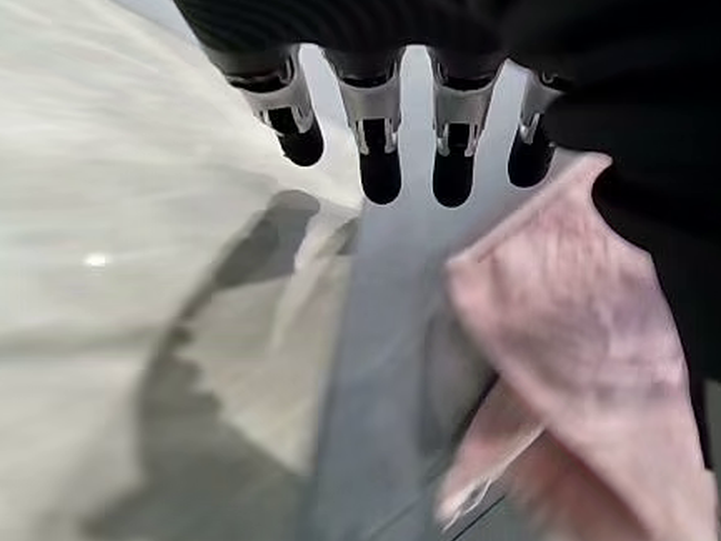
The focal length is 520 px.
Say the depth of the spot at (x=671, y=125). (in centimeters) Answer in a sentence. The spot at (x=671, y=125) appears at a camera distance of 5.7 centimeters.
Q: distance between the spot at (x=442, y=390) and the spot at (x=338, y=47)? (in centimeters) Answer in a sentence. The straight-line distance between the spot at (x=442, y=390) and the spot at (x=338, y=47) is 25.1 centimeters.
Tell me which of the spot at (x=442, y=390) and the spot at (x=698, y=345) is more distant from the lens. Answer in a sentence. Of the two, the spot at (x=442, y=390) and the spot at (x=698, y=345), the farther is the spot at (x=442, y=390).
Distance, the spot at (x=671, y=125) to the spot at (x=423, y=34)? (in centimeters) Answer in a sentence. The actual distance between the spot at (x=671, y=125) and the spot at (x=423, y=34) is close to 4.2 centimeters.
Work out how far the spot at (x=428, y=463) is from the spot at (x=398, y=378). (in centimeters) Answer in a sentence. The spot at (x=428, y=463) and the spot at (x=398, y=378) sit about 7.6 centimeters from each other.
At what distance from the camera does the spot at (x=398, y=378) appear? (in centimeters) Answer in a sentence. The picture puts the spot at (x=398, y=378) at a depth of 30.5 centimeters.
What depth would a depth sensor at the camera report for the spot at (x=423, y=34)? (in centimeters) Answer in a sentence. The range from the camera to the spot at (x=423, y=34) is 8.2 centimeters.
